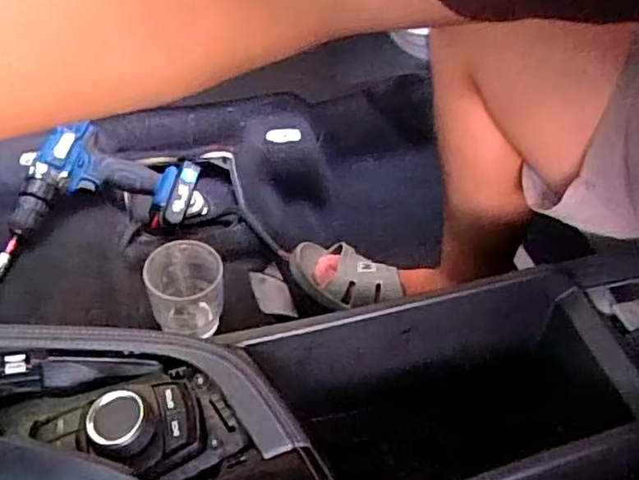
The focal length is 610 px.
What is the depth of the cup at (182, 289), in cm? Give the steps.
Edges: (184, 239), (185, 335)
Actual size ≈ 11.4 cm
Apparent size = √((185 - 184)² + (335 - 239)²) = 96 px
Distance from the camera = focal length · actual size / apparent size = 610 · 11.4 / 96 = 72.4 cm
